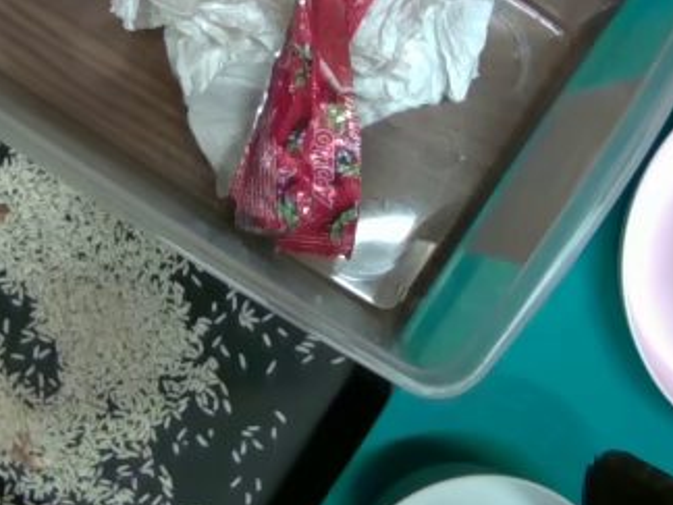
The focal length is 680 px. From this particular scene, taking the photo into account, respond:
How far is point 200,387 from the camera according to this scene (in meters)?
0.318

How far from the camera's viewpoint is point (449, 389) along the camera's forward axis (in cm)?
23.0

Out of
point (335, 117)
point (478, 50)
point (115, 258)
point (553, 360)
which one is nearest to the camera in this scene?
point (335, 117)

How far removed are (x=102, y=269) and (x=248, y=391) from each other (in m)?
0.090

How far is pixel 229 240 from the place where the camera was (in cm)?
28.0

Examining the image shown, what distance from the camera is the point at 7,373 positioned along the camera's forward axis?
1.006ft

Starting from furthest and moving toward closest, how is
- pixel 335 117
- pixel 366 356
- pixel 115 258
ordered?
pixel 115 258
pixel 335 117
pixel 366 356

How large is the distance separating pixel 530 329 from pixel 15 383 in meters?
0.247

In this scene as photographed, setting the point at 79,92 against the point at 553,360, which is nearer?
the point at 79,92

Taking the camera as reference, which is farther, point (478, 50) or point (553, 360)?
point (553, 360)

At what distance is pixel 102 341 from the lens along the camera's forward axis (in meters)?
0.311

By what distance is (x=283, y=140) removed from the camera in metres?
0.264

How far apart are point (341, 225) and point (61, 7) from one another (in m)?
0.169

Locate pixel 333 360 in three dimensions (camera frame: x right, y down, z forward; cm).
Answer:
(-0.2, 5.2, 32.6)

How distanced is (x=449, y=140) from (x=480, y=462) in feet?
0.510

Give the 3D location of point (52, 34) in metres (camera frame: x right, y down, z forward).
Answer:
(-0.134, -0.103, 0.303)

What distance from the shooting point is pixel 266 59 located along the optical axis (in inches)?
10.39

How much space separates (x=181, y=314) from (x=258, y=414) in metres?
0.060

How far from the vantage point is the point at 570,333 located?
0.337 meters

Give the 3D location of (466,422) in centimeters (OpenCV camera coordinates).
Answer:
(6.1, 8.2, 33.3)

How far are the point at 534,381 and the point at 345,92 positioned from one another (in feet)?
0.560

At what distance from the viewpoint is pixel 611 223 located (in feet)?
1.100

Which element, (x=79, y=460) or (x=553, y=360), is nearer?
(x=79, y=460)
